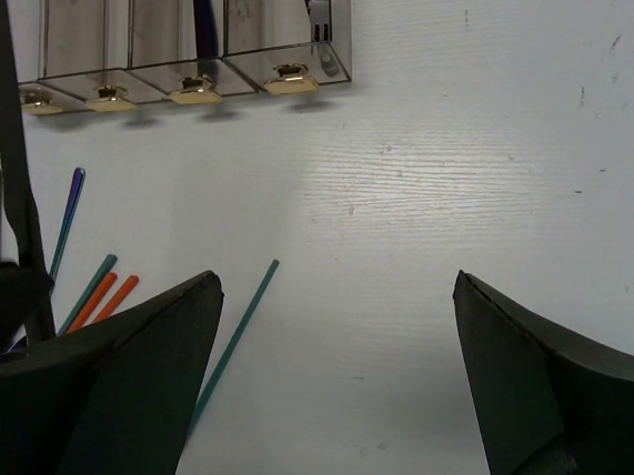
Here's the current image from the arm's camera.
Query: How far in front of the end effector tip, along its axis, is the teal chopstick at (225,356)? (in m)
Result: 0.066 m.
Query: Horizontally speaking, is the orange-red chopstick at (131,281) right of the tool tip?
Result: No.
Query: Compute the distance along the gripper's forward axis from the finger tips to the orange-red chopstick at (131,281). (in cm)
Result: 12.6 cm.
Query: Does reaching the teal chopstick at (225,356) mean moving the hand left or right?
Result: Left.
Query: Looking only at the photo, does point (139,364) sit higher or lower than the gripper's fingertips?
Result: Lower.
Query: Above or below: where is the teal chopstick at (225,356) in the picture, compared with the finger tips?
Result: Below.
